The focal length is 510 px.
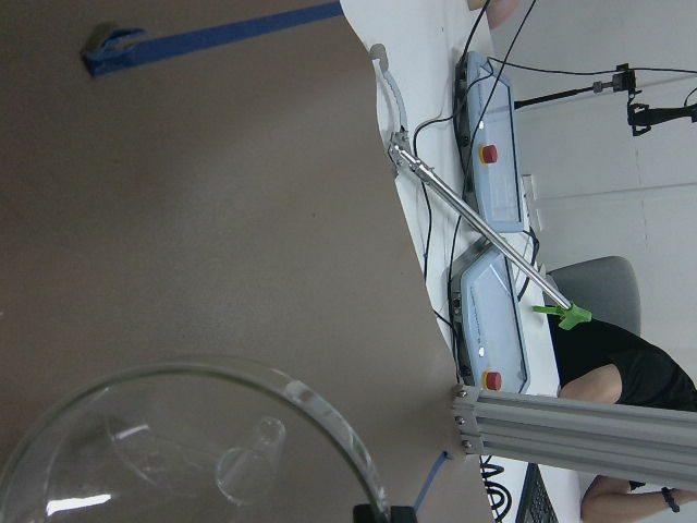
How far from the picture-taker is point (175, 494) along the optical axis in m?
0.199

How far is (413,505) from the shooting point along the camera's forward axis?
16.19 inches

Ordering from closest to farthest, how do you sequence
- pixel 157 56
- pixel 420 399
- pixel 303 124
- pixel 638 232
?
pixel 157 56, pixel 303 124, pixel 420 399, pixel 638 232

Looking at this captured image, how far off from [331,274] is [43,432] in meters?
0.195

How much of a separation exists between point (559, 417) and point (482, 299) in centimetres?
33.3

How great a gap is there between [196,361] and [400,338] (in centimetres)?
22.2

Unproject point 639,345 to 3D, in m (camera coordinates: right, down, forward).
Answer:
(0.764, 0.216, 1.324)

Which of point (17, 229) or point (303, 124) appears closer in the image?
point (17, 229)

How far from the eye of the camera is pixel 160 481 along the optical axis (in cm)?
19.6

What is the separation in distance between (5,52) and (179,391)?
0.143m

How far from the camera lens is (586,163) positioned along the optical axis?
2.033 meters

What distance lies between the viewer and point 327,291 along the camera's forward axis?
0.334 m

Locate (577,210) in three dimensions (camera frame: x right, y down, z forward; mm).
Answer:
(952, -220, 2099)

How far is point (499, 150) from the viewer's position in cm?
86.0

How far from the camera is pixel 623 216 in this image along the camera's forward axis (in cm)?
200.7

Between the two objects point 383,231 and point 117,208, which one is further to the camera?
point 383,231

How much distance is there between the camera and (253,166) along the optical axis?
28.5cm

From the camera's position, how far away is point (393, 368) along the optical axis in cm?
39.9

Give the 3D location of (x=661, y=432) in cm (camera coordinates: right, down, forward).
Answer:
(24.5, 13.2, 39.4)

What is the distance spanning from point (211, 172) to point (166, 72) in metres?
0.051

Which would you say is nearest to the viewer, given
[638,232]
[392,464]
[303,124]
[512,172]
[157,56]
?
[157,56]

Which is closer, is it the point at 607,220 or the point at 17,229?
the point at 17,229

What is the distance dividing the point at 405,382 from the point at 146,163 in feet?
0.885
